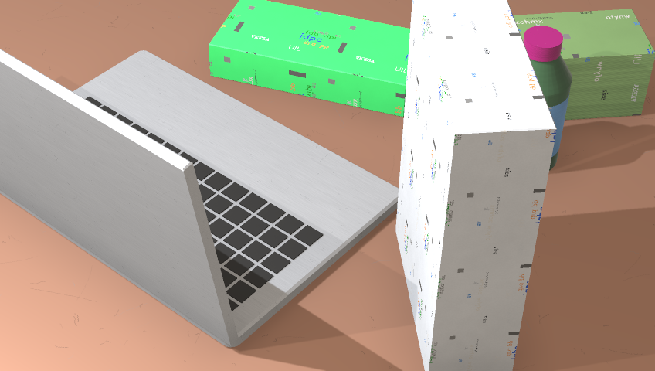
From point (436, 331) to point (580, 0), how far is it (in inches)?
20.25

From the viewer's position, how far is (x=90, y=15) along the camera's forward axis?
115.0 centimetres

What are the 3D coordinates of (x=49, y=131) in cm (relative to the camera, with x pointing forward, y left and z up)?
(79.6, 18.5, 3.6)

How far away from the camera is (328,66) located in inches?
40.73

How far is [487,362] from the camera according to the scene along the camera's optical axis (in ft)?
2.672

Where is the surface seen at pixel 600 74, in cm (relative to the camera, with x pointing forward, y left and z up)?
(101.0, -23.0, 9.4)

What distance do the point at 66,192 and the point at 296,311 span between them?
7.34 inches

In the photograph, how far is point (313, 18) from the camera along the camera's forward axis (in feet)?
3.571

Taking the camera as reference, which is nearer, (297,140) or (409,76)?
(409,76)

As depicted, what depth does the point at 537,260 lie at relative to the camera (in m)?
0.914

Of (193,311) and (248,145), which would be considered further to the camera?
(248,145)

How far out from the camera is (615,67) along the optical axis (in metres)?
1.007

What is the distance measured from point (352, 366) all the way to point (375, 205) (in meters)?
0.154

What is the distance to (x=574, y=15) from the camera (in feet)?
3.414

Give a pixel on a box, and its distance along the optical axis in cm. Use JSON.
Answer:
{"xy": [313, 55], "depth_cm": 104.7}

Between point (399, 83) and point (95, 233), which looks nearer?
point (95, 233)

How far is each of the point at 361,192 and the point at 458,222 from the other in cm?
23.4

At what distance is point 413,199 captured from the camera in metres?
0.836
